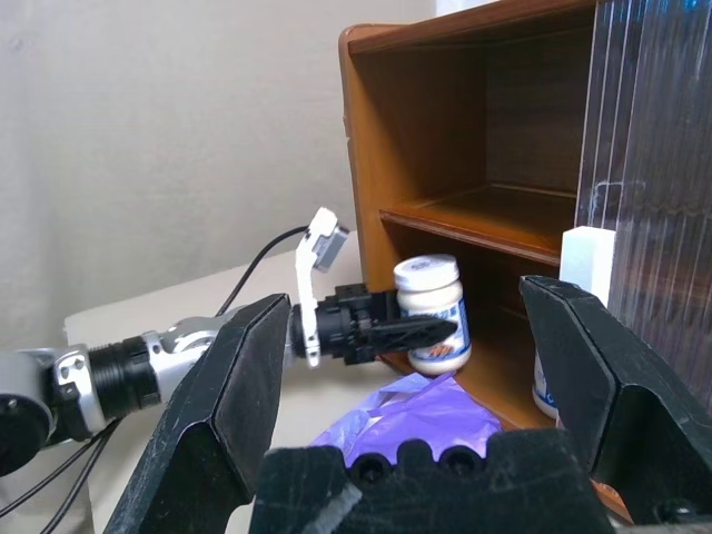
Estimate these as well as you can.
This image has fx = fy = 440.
1. Would pixel x=642, y=362 be more than 30 millimeters from the camera in this shot? Reply YES or NO.
YES
2. Between pixel x=236, y=30 and pixel x=277, y=378, which is at greater depth?
I'd go with pixel x=236, y=30.
3. Quick one: depth of pixel x=26, y=339?
715 millimeters from the camera.
4. Depth-wise, which is further back, pixel x=379, y=250 or pixel x=96, y=362?
Pixel x=379, y=250 is farther.
5. Could you tell me how far apart pixel x=277, y=378 and pixel x=642, y=362 really are?
They're about 70 millimeters apart.
6. So how far away from us is pixel x=164, y=340 in this picture?
I'd say 319 millimeters.
7. Between pixel x=26, y=339 and pixel x=236, y=30, how far is it?
I get 646 millimeters.
8. How far is it from pixel x=164, y=340 over to pixel x=96, y=362?
That's roughly 46 millimeters.
